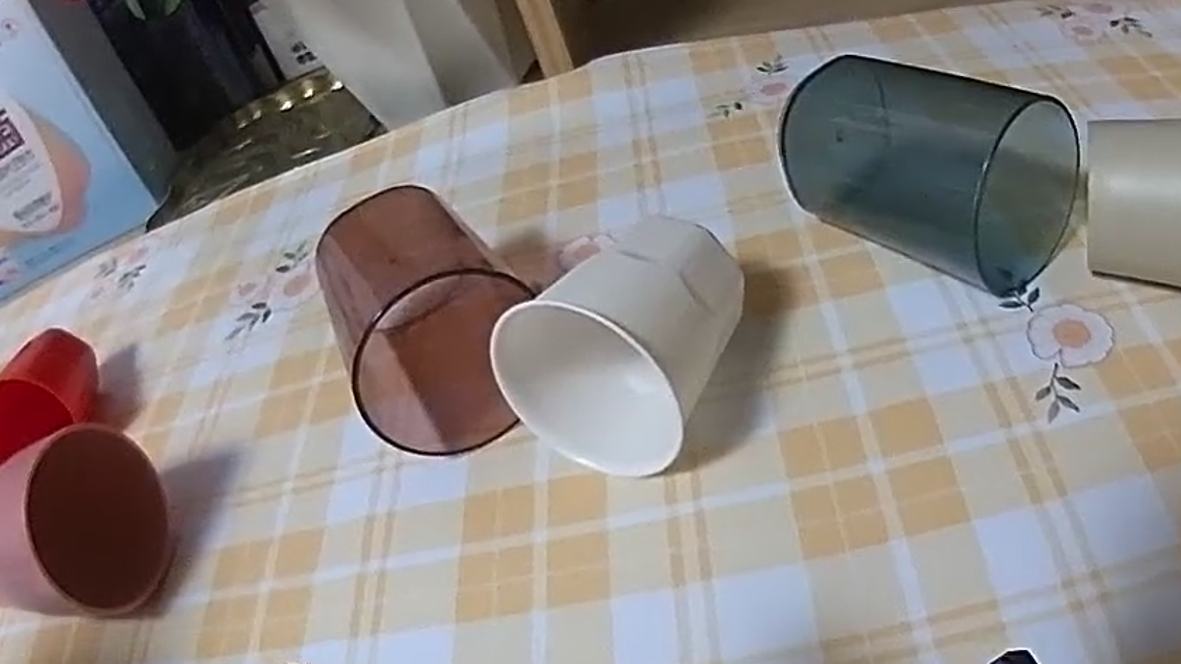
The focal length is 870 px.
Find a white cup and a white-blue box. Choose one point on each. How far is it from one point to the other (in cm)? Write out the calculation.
White cup: pixel (598, 394), depth: about 27.7 cm
White-blue box: pixel (13, 152), depth: about 53.2 cm
Difference across the image: about 54.4 cm
Depth difference = 53.2 - 27.7 = 25.5 cm
Total distance = sqrt(difference across the image^2 + depth difference^2) = sqrt(54.4^2 + 25.5^2) = 60.1 cm
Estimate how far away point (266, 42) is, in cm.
68.2
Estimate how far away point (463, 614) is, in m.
0.256
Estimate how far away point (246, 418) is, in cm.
34.8
